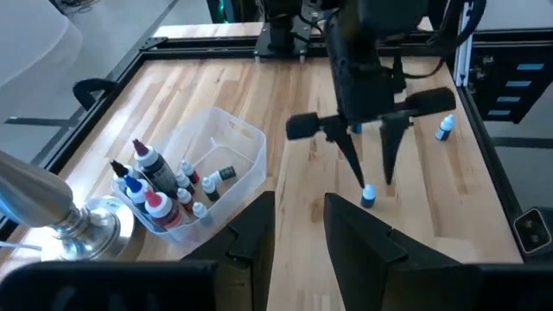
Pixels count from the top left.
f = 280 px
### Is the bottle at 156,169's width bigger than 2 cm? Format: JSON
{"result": true}

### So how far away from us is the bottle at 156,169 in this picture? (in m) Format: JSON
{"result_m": 0.388}

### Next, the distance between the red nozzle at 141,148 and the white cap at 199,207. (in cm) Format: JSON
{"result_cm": 11.1}

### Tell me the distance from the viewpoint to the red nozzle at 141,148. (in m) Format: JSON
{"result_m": 0.373}

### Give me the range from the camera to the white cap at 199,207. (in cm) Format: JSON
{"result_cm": 38.6}

